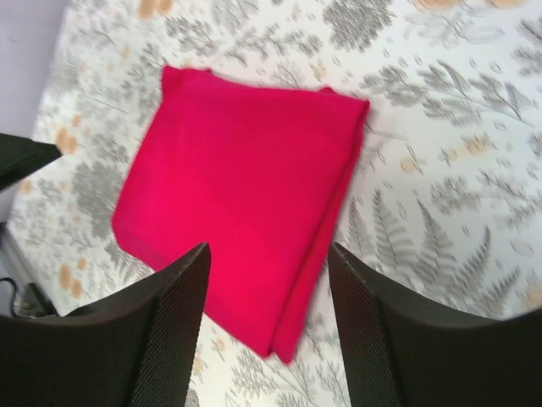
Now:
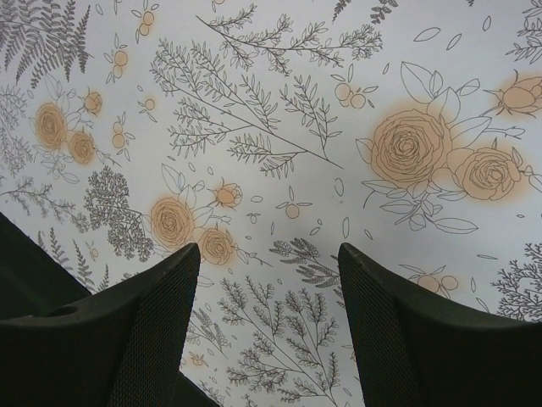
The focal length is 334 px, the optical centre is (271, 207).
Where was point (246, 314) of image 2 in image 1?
out of view
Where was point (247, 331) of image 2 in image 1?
out of view
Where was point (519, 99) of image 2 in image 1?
out of view
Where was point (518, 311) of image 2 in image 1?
out of view
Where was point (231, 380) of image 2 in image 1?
out of view
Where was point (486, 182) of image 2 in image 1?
out of view
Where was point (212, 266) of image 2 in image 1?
out of view
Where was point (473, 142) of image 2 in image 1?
out of view
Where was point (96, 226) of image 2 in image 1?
out of view
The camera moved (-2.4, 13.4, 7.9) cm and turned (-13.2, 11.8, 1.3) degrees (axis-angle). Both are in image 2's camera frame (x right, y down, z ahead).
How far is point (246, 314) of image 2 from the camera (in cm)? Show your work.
Match in image 1: out of view, so can't triangulate
Depth ≈ 23.6 cm
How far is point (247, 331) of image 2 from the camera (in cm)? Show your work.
Match in image 1: out of view, so can't triangulate
Depth ≈ 23.8 cm
